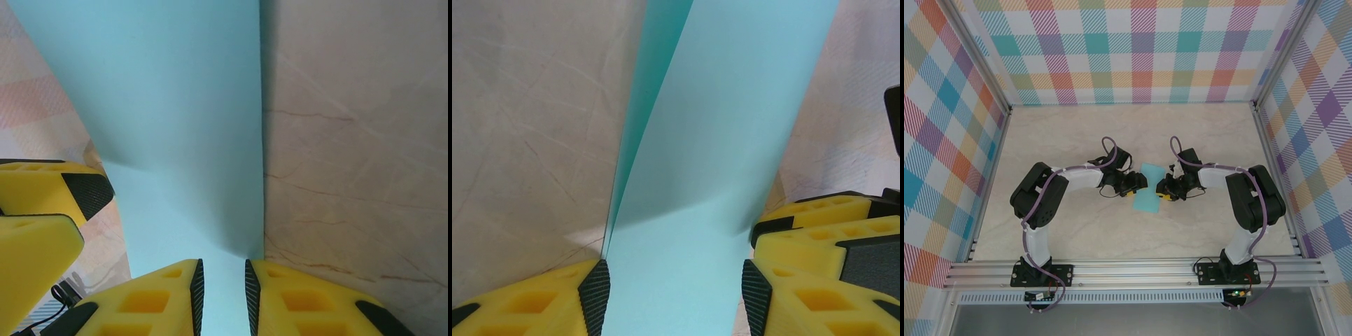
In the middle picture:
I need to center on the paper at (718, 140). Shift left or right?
Right, no doubt.
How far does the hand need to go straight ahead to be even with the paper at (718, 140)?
1.4 inches along the approach axis.
